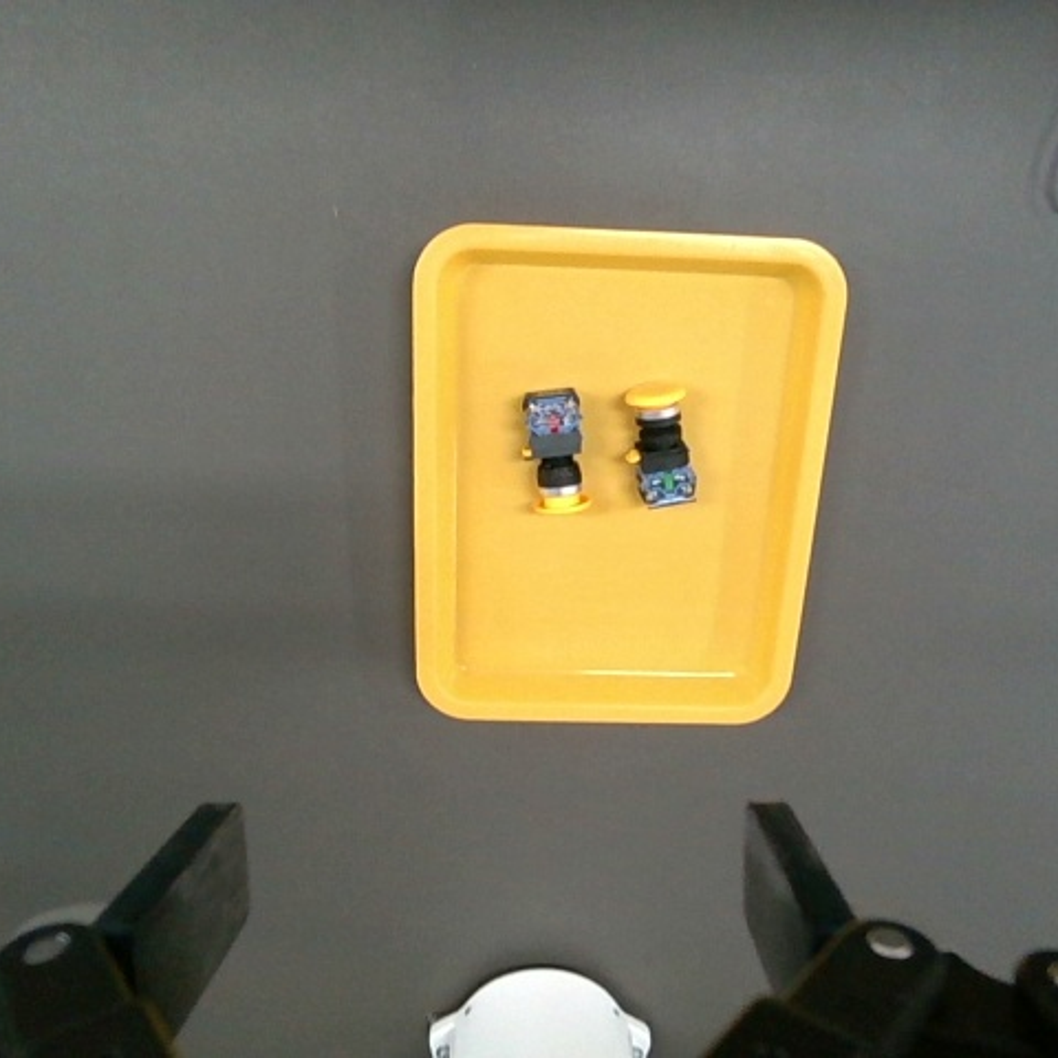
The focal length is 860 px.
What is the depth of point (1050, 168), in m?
0.53
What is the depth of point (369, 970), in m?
0.72
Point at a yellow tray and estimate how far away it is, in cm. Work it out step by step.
Location: (620, 611)
Opposite edges: (622, 719), (631, 232)
Size in the image = √((631 − 622)² + (719 − 232)²) = 487 px
Physical size ≈ 33.3 cm
Distance = focal length × physical size / size in the image = 860 × 33.3 / 487 = 58.8 cm
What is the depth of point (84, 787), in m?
0.66
